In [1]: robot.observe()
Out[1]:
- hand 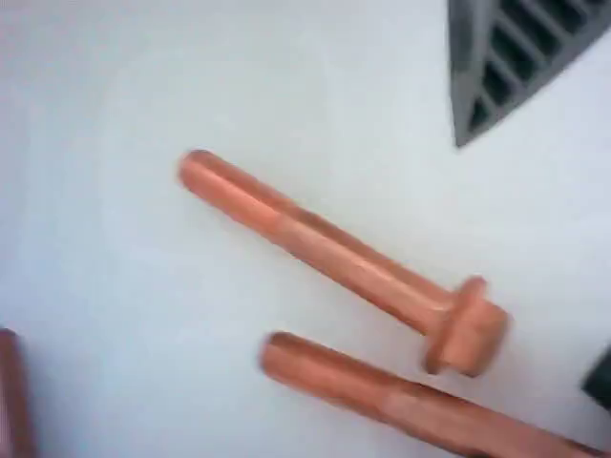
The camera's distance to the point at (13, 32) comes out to 0.156 metres.
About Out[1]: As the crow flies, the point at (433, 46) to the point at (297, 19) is 0.050 metres.
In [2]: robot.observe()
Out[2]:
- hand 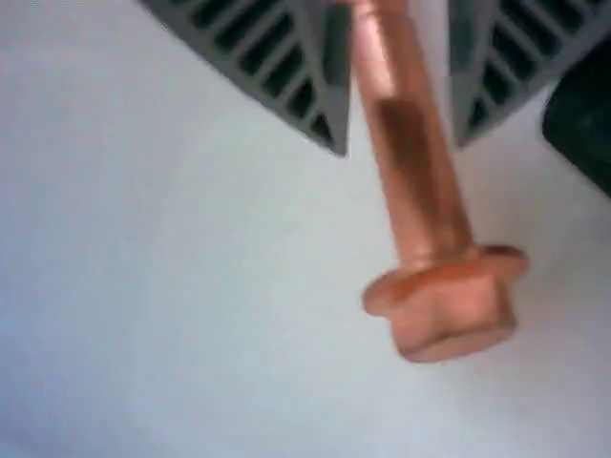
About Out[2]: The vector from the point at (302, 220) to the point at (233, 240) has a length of 0.022 metres.
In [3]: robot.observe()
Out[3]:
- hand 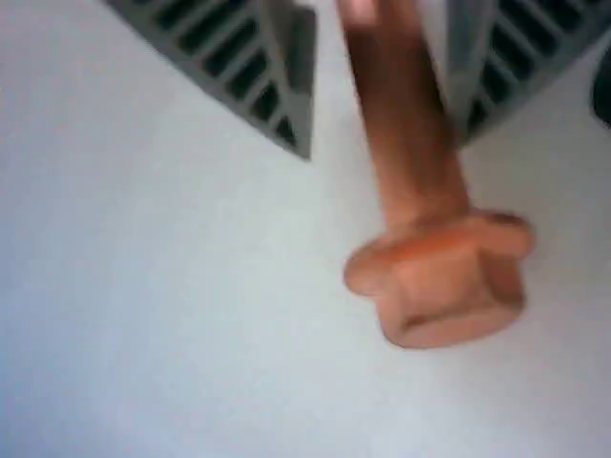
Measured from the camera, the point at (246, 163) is 0.130 metres away.
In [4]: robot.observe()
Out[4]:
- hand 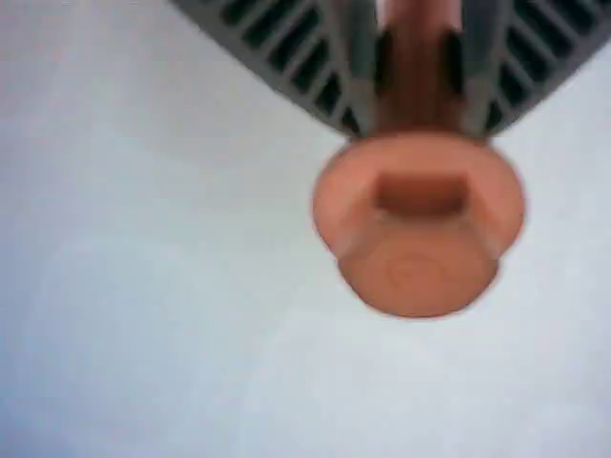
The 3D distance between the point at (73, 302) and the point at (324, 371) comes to 0.140 metres.
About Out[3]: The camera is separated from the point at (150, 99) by 0.132 metres.
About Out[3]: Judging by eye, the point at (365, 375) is 0.145 metres from the camera.
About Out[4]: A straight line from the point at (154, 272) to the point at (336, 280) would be 0.097 metres long.
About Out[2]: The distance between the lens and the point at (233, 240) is 0.125 metres.
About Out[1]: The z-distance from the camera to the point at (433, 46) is 0.156 metres.
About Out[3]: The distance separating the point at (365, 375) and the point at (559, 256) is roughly 0.079 metres.
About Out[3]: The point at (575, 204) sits 0.148 metres from the camera.
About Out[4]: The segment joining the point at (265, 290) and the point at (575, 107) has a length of 0.193 metres.
